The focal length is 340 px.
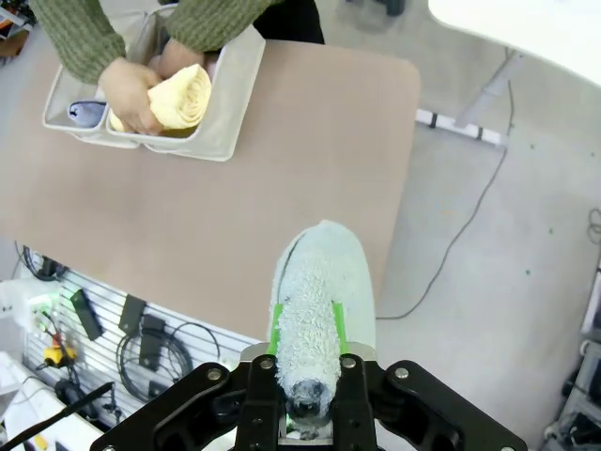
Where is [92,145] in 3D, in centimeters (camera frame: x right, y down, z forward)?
(-51.7, -21.3, 70.1)

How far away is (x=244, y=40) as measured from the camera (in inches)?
21.55

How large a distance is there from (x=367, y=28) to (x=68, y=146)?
1496 millimetres

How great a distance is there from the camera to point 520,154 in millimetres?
1395

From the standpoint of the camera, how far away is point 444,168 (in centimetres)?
145.9

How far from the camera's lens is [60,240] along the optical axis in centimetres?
71.2

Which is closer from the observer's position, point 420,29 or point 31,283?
point 31,283

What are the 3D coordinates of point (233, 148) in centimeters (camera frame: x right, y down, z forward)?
(-13.9, -16.3, 64.0)

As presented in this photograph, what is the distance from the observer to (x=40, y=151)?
28.90 inches

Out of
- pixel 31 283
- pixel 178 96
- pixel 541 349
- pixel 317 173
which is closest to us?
pixel 178 96

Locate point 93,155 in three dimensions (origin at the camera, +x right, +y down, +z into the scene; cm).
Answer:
(-50.9, -18.6, 69.9)

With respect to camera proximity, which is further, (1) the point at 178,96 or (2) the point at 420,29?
(2) the point at 420,29

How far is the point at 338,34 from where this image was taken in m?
1.55

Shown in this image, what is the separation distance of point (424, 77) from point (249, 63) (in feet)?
3.97

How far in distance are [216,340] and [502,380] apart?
4.624 ft

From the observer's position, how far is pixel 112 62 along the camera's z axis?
453 mm

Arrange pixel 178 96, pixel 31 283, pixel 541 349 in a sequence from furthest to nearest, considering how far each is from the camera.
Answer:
pixel 541 349 → pixel 31 283 → pixel 178 96

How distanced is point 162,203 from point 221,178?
14.0 centimetres

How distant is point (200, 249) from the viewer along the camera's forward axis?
0.65m

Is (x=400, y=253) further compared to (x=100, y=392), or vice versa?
(x=400, y=253)

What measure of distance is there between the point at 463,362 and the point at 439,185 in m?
0.84

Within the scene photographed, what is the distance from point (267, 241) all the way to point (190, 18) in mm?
416

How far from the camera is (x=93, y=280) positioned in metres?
0.86
